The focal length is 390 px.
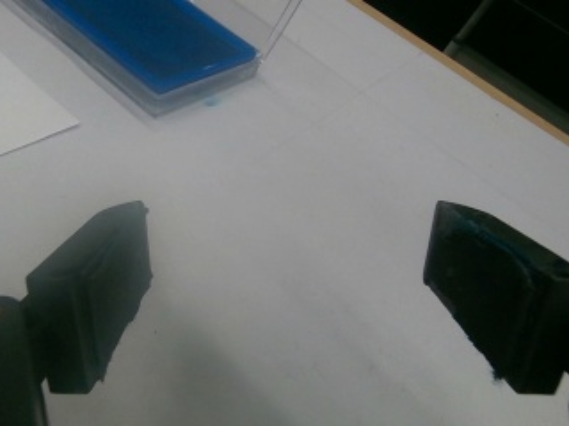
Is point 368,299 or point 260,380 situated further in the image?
point 368,299

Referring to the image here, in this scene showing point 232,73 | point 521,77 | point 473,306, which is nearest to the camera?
point 473,306

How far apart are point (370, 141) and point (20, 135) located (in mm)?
193

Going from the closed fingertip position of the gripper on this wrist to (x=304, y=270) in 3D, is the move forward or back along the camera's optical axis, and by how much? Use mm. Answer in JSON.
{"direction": "forward", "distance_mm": 54}

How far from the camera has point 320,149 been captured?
0.743ft

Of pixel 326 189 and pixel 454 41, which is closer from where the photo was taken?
pixel 326 189

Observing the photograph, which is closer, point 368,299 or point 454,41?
point 368,299

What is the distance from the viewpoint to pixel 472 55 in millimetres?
1508

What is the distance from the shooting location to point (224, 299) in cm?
14.4

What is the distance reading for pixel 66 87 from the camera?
7.16 inches

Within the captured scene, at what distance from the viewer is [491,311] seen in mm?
79

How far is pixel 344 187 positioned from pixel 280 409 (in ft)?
0.397

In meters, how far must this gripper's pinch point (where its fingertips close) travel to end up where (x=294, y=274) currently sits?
0.054

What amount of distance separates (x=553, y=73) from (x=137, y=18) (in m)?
1.604

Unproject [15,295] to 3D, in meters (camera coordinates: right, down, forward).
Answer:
(-0.086, 0.026, 0.116)

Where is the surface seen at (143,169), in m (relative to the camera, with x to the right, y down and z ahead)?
(-0.063, -0.019, 0.168)

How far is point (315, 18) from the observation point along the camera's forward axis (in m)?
0.351

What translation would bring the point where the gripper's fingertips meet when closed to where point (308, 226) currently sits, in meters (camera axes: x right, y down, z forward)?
(0.010, 0.000, 0.071)

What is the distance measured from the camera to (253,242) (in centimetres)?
16.6

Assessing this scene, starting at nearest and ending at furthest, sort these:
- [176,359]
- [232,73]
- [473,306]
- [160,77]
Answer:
[473,306] → [176,359] → [160,77] → [232,73]

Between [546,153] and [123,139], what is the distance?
1.109 feet

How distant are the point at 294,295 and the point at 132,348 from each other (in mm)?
65

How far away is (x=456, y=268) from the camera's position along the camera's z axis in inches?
3.49

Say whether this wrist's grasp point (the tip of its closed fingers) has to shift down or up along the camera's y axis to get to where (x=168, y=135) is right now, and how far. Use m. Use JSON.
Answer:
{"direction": "up", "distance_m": 0.045}

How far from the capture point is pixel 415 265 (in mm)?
195

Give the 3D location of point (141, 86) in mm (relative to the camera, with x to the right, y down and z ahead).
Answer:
(-70, -62, 185)

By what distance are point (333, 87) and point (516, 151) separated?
0.162 meters
